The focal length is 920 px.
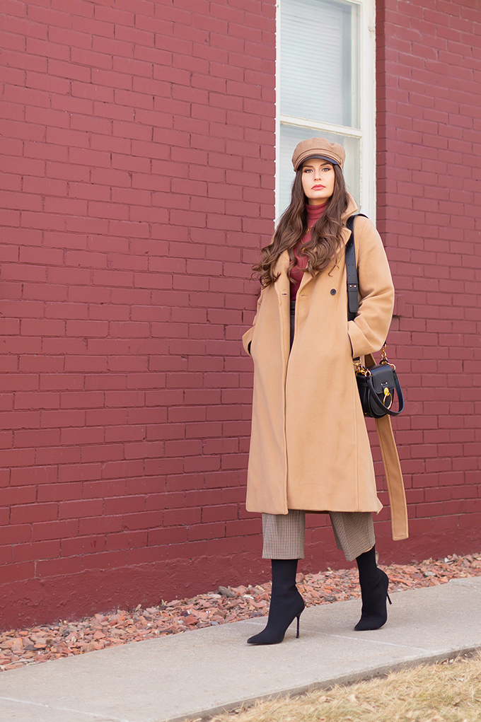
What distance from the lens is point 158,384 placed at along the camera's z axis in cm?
509

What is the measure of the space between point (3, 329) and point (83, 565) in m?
1.29

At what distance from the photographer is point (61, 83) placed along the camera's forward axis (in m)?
4.75

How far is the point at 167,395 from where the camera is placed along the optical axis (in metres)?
5.12

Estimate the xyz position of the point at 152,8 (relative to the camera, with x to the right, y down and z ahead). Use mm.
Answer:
(-489, -1959, 5109)

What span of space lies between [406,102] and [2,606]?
4.14 meters

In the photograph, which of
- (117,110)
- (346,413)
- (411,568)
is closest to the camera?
(346,413)

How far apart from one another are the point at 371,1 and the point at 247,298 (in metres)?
2.42

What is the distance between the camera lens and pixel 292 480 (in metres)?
4.14

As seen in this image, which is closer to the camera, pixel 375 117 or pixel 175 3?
pixel 175 3

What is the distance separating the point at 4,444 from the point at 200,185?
1855 millimetres

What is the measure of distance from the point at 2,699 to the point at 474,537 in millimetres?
4005

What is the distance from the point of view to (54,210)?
185 inches

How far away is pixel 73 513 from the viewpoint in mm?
4746

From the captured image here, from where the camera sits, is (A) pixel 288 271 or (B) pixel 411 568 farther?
(B) pixel 411 568

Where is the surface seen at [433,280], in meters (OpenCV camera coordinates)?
(1.33, -0.56, 6.35)

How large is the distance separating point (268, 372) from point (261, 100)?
2.08 m

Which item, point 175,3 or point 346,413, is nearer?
point 346,413

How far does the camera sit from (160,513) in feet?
16.7

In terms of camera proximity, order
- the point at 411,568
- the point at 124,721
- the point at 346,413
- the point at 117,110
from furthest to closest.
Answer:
the point at 411,568 → the point at 117,110 → the point at 346,413 → the point at 124,721

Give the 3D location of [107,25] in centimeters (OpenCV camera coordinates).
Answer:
(-71, -179, 493)

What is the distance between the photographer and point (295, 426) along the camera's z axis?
4152 mm

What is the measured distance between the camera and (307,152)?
4340mm
